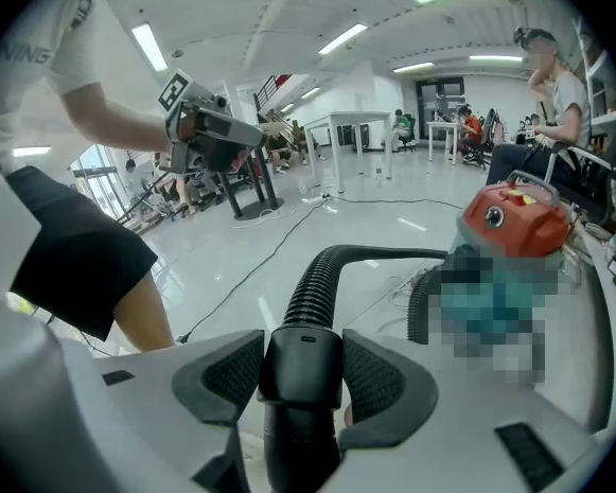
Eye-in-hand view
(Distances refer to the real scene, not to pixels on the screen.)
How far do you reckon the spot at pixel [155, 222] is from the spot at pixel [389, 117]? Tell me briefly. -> Roughly 15.5 feet.
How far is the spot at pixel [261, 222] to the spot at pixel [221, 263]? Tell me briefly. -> Estimated: 1.8 feet.
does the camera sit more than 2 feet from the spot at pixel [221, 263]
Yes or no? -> Yes.
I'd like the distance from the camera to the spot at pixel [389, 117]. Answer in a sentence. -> The depth is 4.7 feet.
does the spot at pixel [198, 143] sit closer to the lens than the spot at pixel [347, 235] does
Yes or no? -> Yes.
